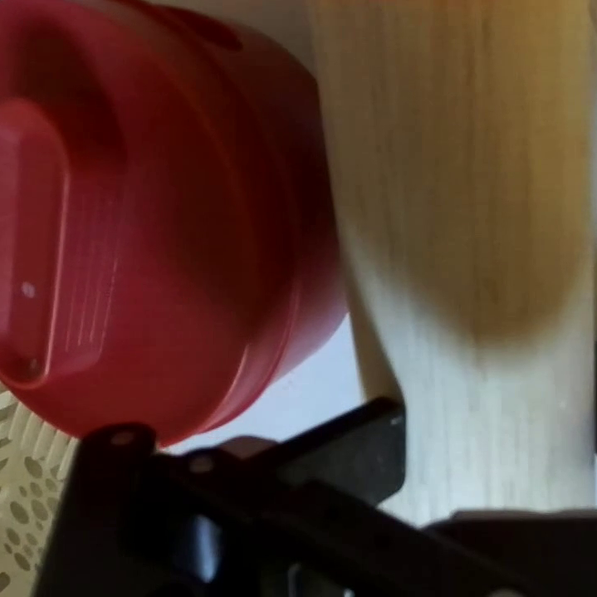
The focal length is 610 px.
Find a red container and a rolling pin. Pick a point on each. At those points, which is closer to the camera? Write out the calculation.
Red container: at (117, 151), depth ~ 14.0 cm
Rolling pin: at (452, 75), depth ~ 11.1 cm
Depths: 11.1 < 14.0
Answer: rolling pin
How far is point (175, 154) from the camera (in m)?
0.137
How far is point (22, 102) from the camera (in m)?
0.136
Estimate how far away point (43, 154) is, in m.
0.136
